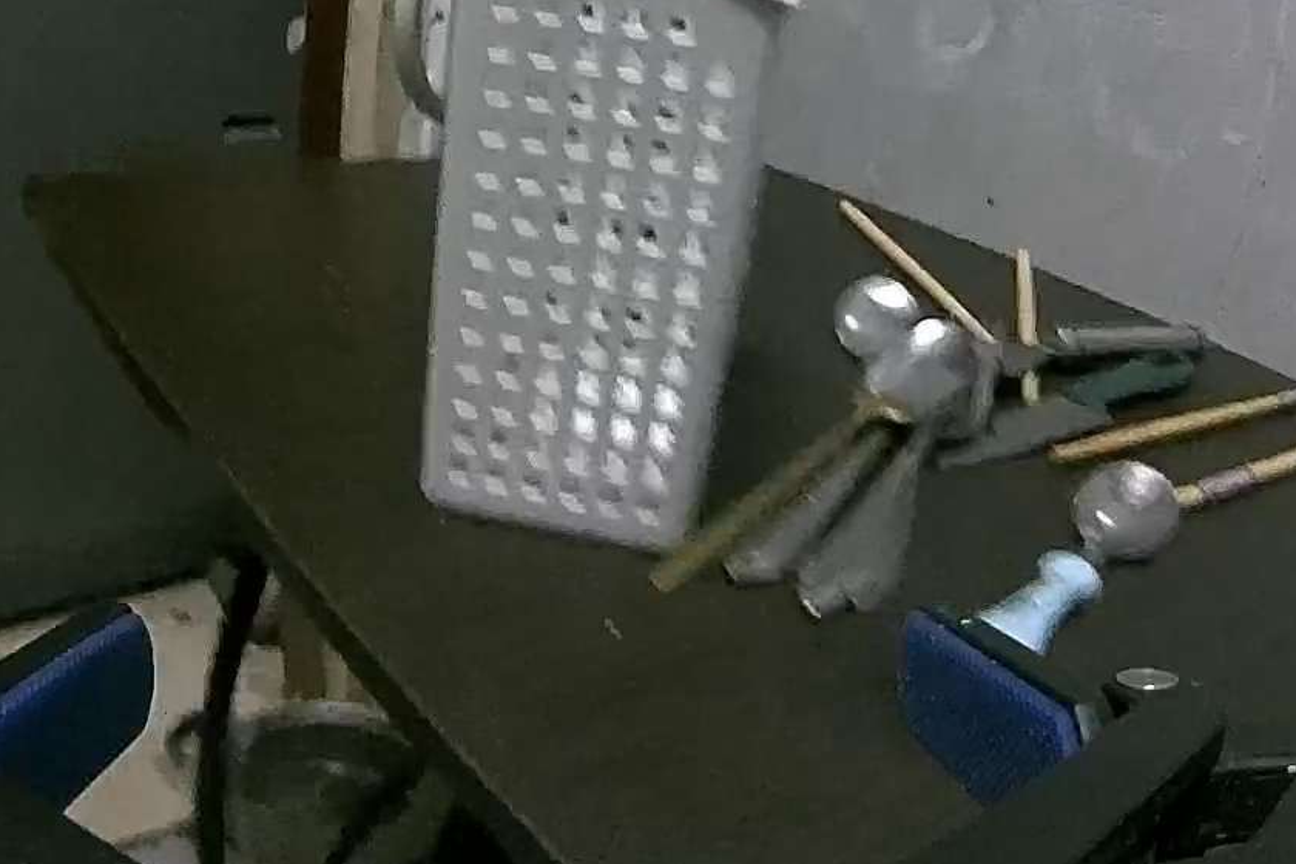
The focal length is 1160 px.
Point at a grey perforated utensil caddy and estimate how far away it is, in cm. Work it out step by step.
Pixel: (610, 25)
Opposite edges: (444, 167), (758, 191)
Apparent size = √((758 - 444)² + (191 - 167)²) = 315 px
Actual size ≈ 7.2 cm
Distance from the camera = focal length × actual size / apparent size = 1160 × 7.2 / 315 = 26.5 cm
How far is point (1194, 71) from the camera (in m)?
0.507
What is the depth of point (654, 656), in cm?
25.2
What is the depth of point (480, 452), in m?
0.290
